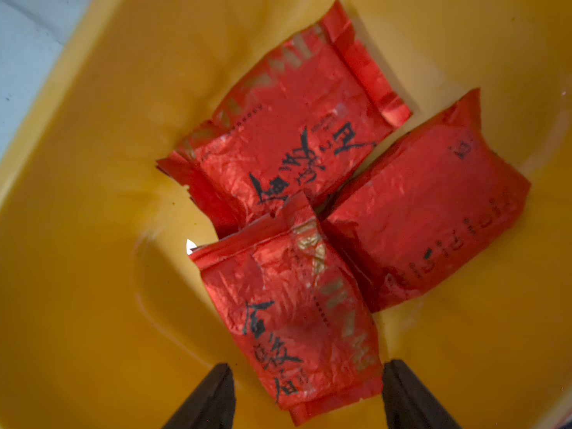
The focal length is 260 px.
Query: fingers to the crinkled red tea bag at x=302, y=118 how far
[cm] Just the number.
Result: 9.3
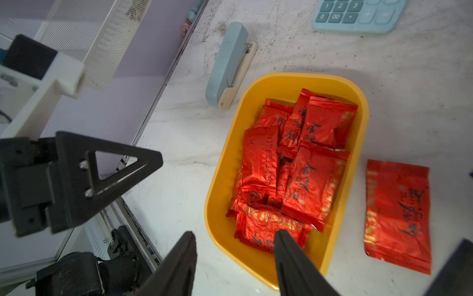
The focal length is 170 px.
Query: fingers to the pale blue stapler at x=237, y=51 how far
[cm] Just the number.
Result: 30.5
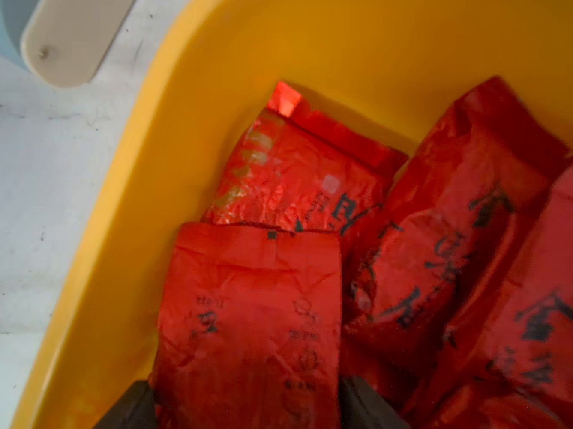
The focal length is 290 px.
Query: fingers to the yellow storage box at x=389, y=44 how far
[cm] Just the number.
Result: 11.0
